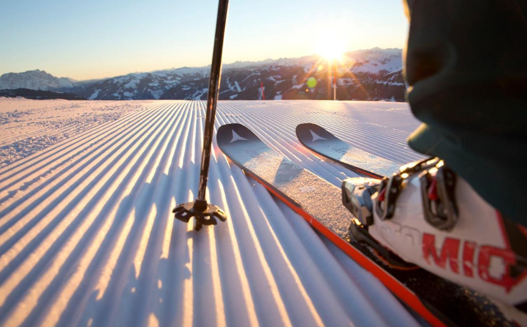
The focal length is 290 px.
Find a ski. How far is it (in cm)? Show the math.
Position in the image: (343, 152)
Opposite edges: (296, 130), (392, 173)
Apparent span = √((392 - 296)² + (173 - 130)²) = 105 px
Real span ≈ 28.6 cm
Depth = focal length · real span / apparent span = 290 · 28.6 / 105 = 79.0 cm
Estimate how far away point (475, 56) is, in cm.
26.5
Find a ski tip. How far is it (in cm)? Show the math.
Position in the image: (234, 134)
Opposite edges: (216, 135), (257, 136)
Apparent span = √((257 - 216)² + (136 - 135)²) = 41 px
Real span ≈ 12.6 cm
Depth = focal length · real span / apparent span = 290 · 12.6 / 41 = 89.1 cm
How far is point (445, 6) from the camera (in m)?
0.270
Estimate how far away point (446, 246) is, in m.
0.294
